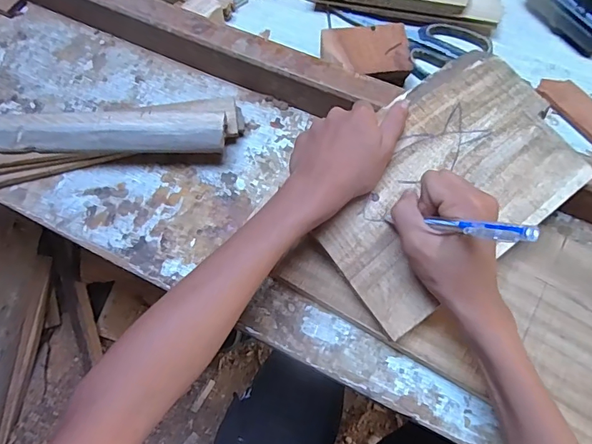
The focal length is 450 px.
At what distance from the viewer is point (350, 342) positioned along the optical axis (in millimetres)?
378

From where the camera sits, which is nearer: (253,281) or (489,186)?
(253,281)

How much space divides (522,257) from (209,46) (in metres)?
0.36

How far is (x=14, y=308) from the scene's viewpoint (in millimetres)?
1000

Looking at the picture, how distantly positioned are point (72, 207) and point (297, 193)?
0.24 metres

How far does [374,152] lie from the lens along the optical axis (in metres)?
0.36

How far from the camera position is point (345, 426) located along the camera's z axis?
1.04 meters

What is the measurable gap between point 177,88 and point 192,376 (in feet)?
1.07

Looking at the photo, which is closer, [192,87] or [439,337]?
[439,337]

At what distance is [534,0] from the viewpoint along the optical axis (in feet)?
1.76

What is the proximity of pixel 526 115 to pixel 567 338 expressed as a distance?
18.7 cm

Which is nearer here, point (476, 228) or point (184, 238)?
point (476, 228)

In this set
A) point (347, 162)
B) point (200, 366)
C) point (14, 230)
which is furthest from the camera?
point (14, 230)

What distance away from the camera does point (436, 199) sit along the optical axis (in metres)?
0.30

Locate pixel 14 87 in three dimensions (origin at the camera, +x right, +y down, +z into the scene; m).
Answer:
(-0.314, -0.149, 0.501)

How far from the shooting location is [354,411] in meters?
1.06

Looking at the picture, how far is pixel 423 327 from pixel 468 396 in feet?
0.21

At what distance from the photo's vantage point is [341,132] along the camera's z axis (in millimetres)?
360

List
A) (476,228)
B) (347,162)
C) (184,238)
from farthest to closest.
(184,238) > (347,162) > (476,228)

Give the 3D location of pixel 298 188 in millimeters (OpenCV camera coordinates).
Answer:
(1, -25, 339)

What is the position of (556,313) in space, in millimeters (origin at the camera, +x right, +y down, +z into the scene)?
(213, 76, 367)

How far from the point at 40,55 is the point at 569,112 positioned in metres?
0.59

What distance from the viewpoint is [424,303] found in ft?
1.14
